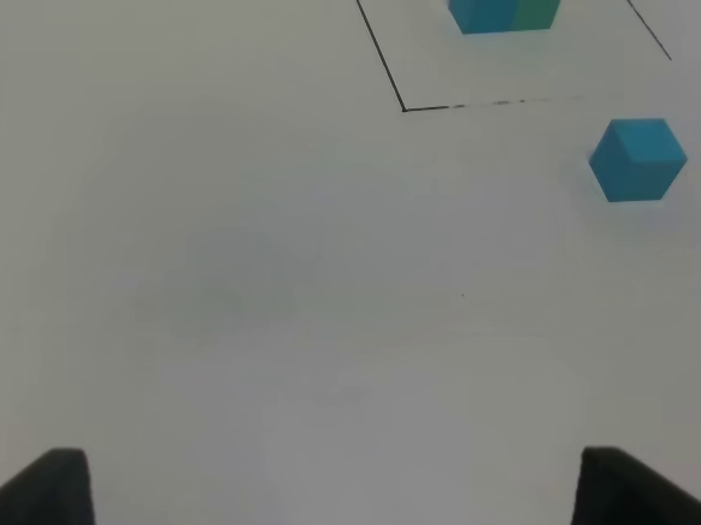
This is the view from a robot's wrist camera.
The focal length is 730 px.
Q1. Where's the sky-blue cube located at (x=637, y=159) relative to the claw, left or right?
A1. Right.

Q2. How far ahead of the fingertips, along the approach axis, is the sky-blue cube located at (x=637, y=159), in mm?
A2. 371 mm.

